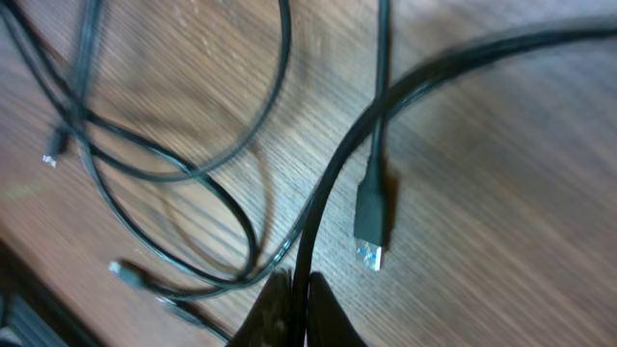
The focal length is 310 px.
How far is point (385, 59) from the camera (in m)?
0.118
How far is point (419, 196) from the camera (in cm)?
12.9
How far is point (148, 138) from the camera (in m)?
0.178
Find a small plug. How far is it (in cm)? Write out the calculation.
Position in the image: (369, 223)
Edge pixels: (356, 213), (385, 213)
Apparent size = 385 − 356 = 29 px
Real size ≈ 1.2 cm
Depth = focal length × real size / apparent size = 310 × 1.2 / 29 = 12.8 cm
